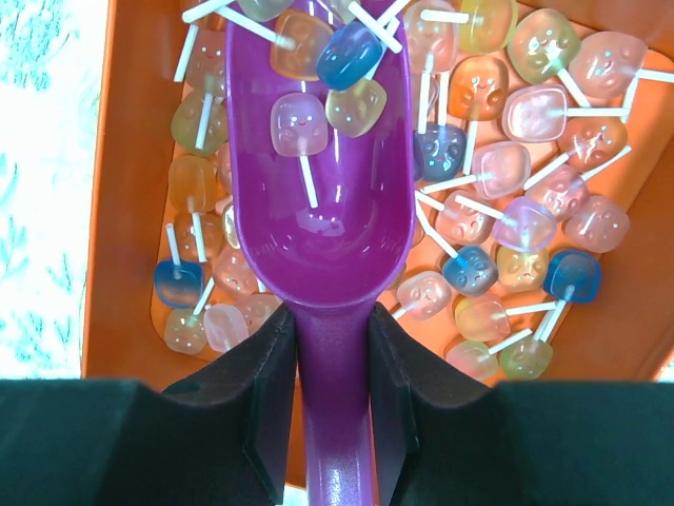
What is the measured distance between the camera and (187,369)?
7.94 inches

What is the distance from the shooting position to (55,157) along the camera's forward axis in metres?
0.173

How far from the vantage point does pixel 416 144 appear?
15.6 cm

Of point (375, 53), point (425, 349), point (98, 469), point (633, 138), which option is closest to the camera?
point (98, 469)

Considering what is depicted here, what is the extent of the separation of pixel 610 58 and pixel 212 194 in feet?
0.511

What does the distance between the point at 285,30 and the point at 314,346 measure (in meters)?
0.102

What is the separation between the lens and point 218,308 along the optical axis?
185 millimetres

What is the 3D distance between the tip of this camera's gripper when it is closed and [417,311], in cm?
5.0

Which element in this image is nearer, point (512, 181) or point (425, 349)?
point (425, 349)

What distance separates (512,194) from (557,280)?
0.133 feet

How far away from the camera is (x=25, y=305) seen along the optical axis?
20.1 cm

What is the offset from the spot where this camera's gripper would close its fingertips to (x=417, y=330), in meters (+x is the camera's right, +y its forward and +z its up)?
(0.038, 0.038, -0.014)

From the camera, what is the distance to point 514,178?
0.520ft

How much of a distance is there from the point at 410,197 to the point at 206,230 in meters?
0.092

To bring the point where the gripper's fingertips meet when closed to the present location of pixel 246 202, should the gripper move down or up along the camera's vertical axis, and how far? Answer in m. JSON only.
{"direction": "up", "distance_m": 0.037}

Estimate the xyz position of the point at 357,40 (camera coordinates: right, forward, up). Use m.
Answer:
(0.006, 0.131, 0.069)

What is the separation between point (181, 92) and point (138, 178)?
4.0 centimetres

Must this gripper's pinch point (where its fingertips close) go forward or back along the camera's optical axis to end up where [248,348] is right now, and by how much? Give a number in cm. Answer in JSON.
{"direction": "back", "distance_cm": 5.0}

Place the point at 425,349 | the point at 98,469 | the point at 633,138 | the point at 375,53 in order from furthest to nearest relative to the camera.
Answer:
the point at 633,138
the point at 375,53
the point at 425,349
the point at 98,469

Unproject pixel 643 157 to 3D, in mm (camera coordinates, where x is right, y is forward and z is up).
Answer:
(117, 156, 38)

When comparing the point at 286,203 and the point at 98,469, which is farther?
the point at 286,203

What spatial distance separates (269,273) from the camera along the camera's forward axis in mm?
130

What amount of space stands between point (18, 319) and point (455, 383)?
0.222 m

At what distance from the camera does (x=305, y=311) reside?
0.404ft

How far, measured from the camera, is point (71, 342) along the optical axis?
0.208 metres

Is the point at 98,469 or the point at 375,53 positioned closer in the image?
the point at 98,469

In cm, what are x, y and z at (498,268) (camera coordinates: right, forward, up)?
(6.7, 17.3, -0.4)
